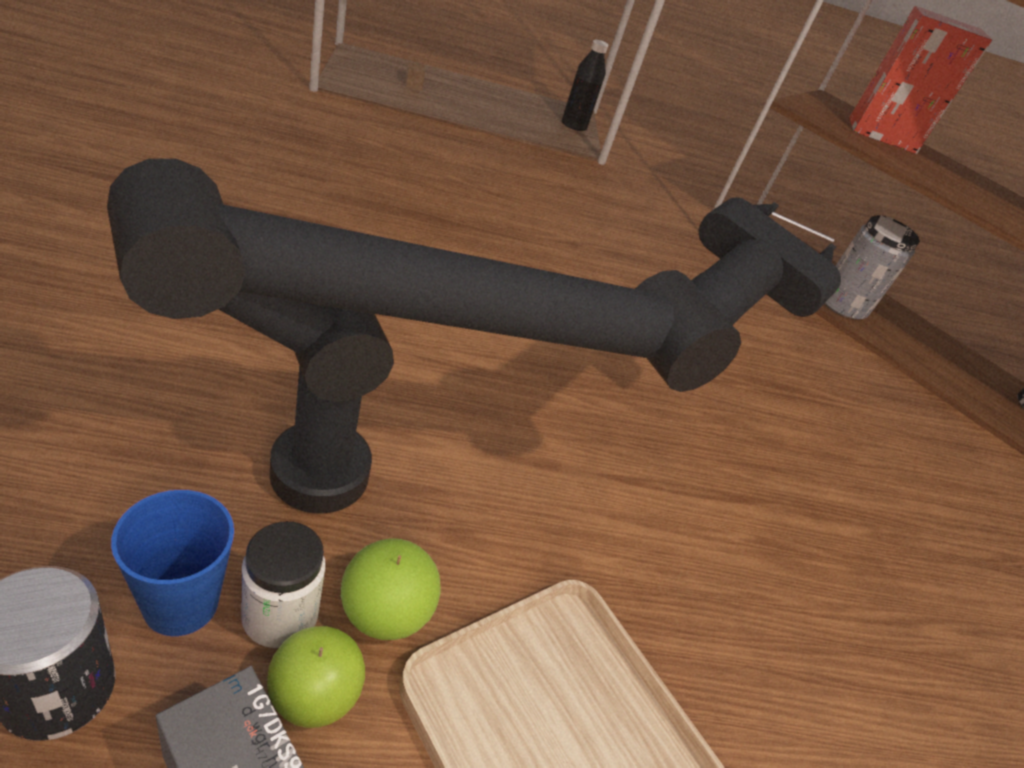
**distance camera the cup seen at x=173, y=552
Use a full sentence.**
The distance from the camera to the cup seen at x=173, y=552 is 59.4 centimetres.

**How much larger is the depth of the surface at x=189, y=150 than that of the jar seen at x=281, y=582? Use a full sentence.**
Compared with the jar seen at x=281, y=582, the surface at x=189, y=150 is farther from the lens by 55.8 centimetres.

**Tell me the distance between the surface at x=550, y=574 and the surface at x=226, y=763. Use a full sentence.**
As the crow flies, the surface at x=550, y=574 to the surface at x=226, y=763 is 33.5 centimetres.

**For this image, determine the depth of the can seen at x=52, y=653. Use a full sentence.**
The can seen at x=52, y=653 is at a depth of 44.5 centimetres.

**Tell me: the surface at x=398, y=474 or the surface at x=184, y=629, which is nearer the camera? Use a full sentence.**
Comparing how far the surface at x=398, y=474 and the surface at x=184, y=629 are from the camera, the nearer is the surface at x=184, y=629.

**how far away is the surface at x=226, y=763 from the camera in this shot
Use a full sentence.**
The image puts the surface at x=226, y=763 at a depth of 45.9 centimetres.

